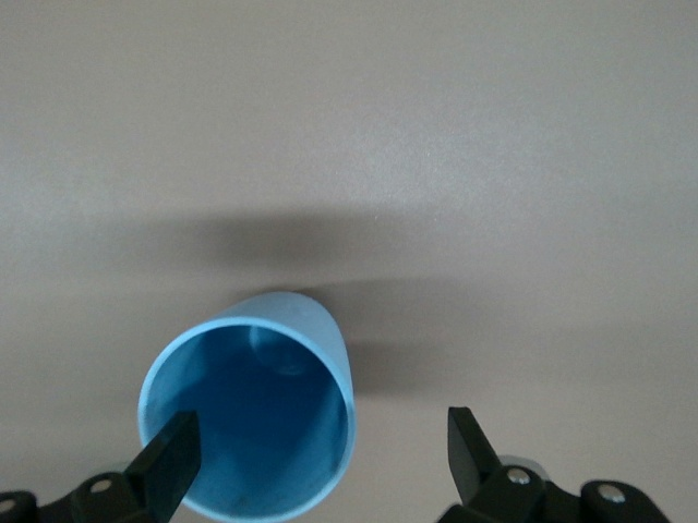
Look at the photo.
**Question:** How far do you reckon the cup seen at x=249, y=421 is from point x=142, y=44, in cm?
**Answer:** Roughly 21.4 cm in a straight line.

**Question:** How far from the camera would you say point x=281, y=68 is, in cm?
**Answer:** 23.4 cm from the camera.

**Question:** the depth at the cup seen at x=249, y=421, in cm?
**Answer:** Close to 21.2 cm.

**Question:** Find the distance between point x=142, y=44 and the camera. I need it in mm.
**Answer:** Its depth is about 234 mm.

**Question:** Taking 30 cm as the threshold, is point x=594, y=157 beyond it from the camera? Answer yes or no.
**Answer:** no

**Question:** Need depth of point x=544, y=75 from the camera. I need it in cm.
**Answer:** About 23.2 cm.

